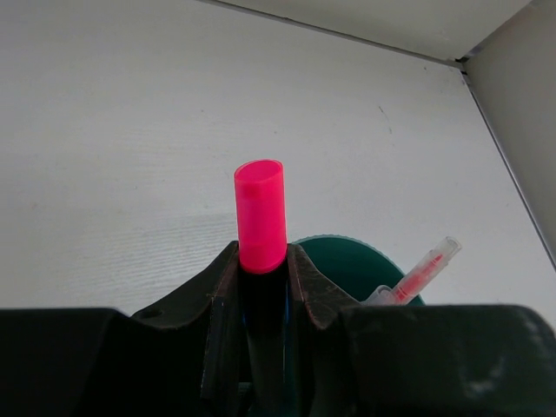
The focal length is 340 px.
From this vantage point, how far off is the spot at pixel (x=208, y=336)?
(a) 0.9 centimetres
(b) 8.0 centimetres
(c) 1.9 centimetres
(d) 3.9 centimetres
(b)
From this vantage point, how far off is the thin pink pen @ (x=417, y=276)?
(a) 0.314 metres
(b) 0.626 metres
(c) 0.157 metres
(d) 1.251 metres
(c)
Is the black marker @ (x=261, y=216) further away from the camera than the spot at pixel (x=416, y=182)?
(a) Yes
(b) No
(b)
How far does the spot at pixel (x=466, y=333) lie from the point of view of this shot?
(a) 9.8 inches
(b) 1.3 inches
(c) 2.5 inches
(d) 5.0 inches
(b)
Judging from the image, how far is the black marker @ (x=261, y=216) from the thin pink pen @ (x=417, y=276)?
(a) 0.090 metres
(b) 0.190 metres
(a)
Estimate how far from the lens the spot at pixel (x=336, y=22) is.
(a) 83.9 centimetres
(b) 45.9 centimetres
(b)
